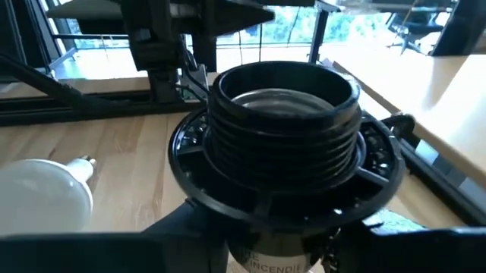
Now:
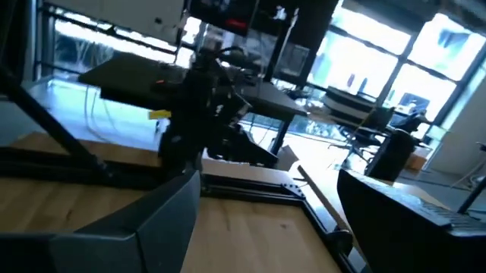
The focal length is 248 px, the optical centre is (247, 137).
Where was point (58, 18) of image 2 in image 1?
out of view
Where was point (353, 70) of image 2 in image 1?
out of view
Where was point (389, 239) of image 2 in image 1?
on the gripper
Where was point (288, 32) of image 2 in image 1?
out of view
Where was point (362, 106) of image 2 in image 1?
out of view
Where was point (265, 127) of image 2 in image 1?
[297, 45]
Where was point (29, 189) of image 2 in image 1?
[11, 136]
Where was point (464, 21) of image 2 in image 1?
out of view
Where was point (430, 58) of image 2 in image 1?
out of view
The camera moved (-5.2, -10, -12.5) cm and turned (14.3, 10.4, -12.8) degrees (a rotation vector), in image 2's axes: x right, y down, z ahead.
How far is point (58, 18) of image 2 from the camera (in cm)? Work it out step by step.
In image 1: out of view, so can't triangulate
Depth by eye ≈ 227.5 cm
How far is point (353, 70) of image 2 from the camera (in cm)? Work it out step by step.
In image 1: out of view, so can't triangulate
Depth by eye ≈ 353.5 cm
